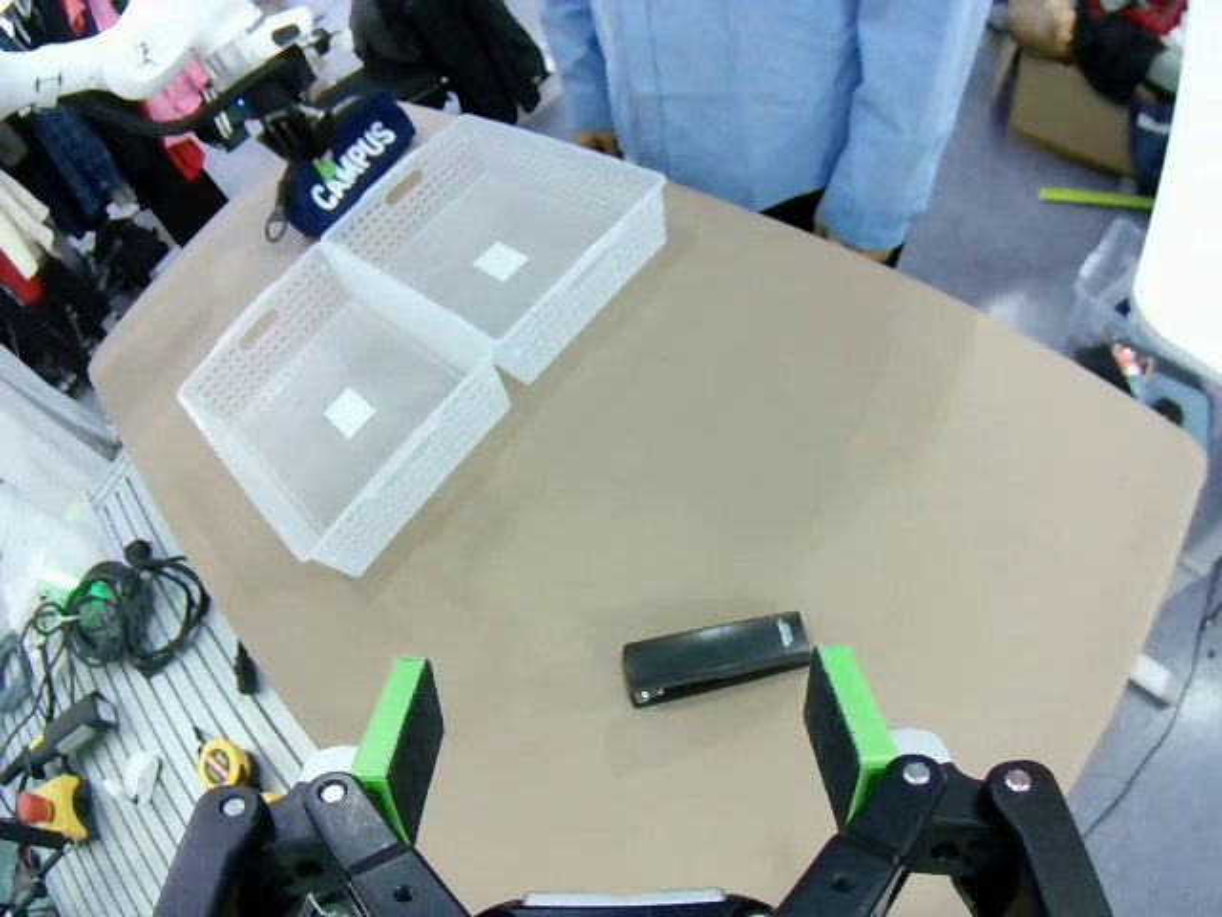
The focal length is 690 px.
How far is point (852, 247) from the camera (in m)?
0.649
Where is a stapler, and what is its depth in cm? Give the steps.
Position in the image: (716, 660)
Endpoints: (625, 678), (807, 633)
Size in pixels = √((807 - 625)² + (678 - 633)²) = 187 px
Real size ≈ 11.4 cm
Distance from the camera = focal length · real size / size in pixels = 690 · 11.4 / 187 = 42.1 cm
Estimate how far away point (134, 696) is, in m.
0.693
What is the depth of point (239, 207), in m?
0.871
